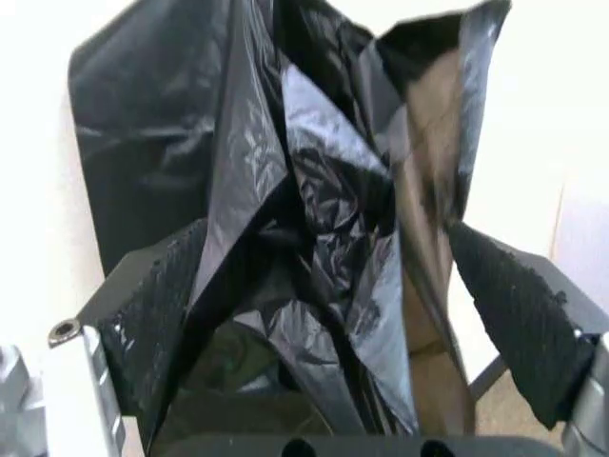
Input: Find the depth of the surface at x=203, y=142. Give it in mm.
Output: ~250mm
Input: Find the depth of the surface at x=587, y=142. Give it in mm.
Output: ~784mm
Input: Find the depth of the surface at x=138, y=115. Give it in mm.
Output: ~232mm
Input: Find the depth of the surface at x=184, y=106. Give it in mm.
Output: ~243mm
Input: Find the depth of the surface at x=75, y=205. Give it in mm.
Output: ~250mm
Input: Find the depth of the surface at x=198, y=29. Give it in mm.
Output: ~243mm
